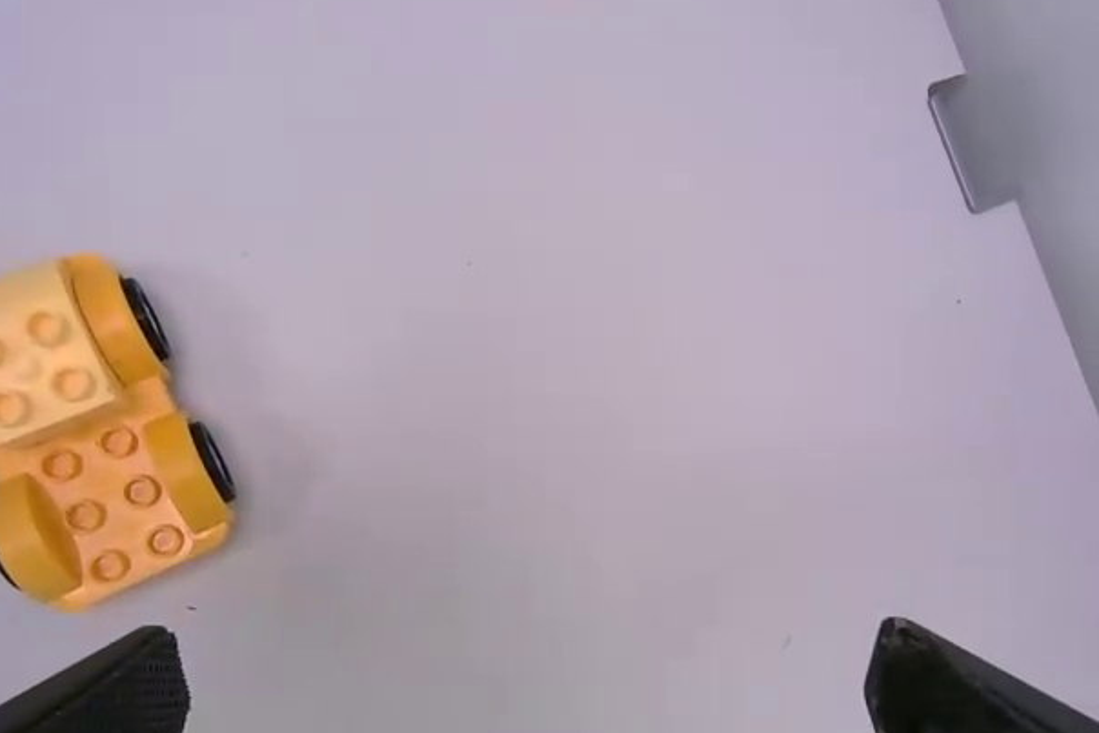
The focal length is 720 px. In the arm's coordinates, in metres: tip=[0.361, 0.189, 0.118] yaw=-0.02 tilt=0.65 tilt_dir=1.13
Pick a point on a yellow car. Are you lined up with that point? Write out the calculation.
Yellow car: at (84, 433)
Spot straight below the gripper: (391, 564)
Error right in the image ≈ -0.090 m
Error up in the image ≈ 0.041 m
Image right, in the arm's axes = (cos(yaw), sin(yaw)) = (cos(-0.02), sin(-0.02)) = (1.000, -0.020)
Image up, in the arm's axes = (-sin(yaw), cos(yaw)) = (0.020, 1.000)
Move = error right · image right + error up · image up = -0.090 · (1.000, -0.020) + 0.041 · (0.020, 1.000) = (-0.089, 0.043) m
New position = tip + move = (0.361, 0.189) + (-0.089, 0.043) = (0.272, 0.232) m
Distance to move = √((-0.089)² + 0.043²) = 0.099 m
Lined up (within 0.02 m)? 0.099 ≥ 0.02, so no
